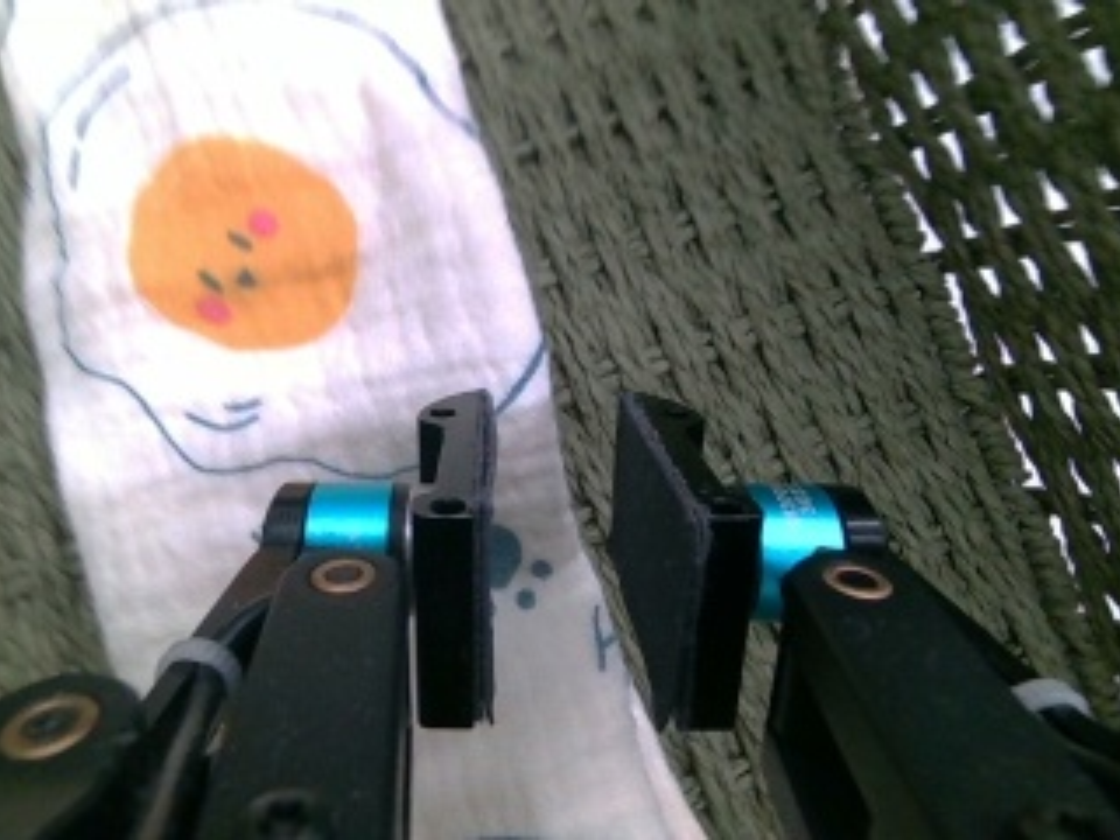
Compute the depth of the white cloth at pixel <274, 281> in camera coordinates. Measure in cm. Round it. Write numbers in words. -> Fourteen centimetres
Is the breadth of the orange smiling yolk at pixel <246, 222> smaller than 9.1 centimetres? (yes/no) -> Yes
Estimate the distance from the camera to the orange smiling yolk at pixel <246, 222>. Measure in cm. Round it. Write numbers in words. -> Fourteen centimetres
